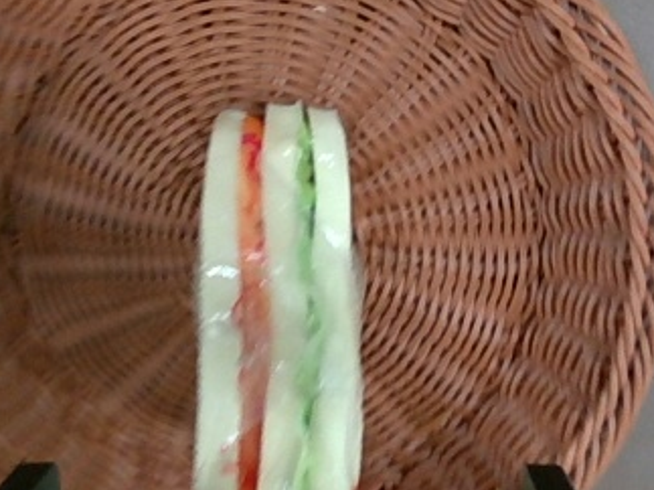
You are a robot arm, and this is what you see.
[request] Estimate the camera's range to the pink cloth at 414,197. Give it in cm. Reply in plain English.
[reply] I don't see a pink cloth.
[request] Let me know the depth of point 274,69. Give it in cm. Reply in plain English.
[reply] I'd say 30.0 centimeters.
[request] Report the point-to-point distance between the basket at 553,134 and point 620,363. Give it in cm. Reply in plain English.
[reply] The distance is about 8.5 centimeters.
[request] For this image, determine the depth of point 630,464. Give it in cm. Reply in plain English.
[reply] The camera is 33.8 centimeters from point 630,464.
